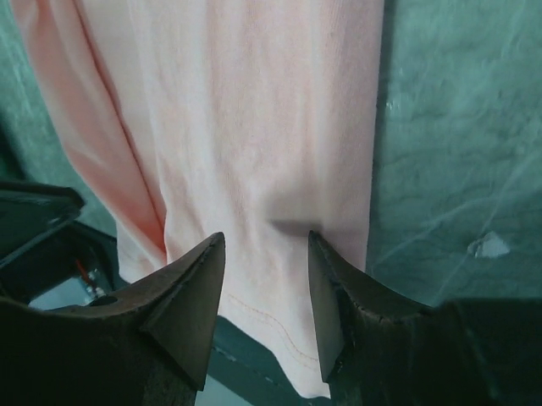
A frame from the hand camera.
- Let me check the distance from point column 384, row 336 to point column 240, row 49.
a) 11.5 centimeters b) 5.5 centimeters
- a) 11.5 centimeters
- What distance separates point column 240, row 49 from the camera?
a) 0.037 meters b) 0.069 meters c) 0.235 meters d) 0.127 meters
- d) 0.127 meters
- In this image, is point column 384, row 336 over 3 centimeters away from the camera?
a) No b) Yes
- b) Yes
